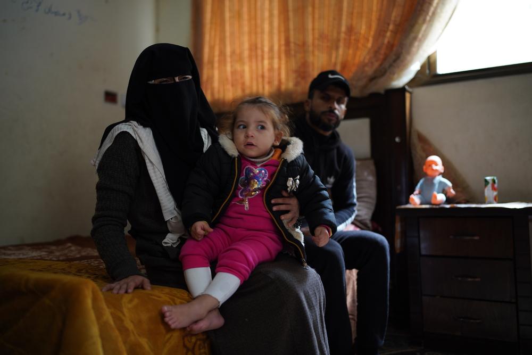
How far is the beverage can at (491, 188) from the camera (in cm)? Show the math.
Edges: (491, 176), (490, 203)
True size: about 15.3 cm
Size in the image = sqrt((491 - 490)^2 + (203 - 176)^2) = 27 px
Focal length: about 420 px
Depth = focal length * true size / size in the image = 420 * 15.3 / 27 = 238.0 cm
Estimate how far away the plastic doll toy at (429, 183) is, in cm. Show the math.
Edges: (432, 155), (432, 204)
True size: about 28.6 cm
Size in the image = 204 - 155 = 49 px
Depth = focal length * true size / size in the image = 420 * 28.6 / 49 = 245.1 cm
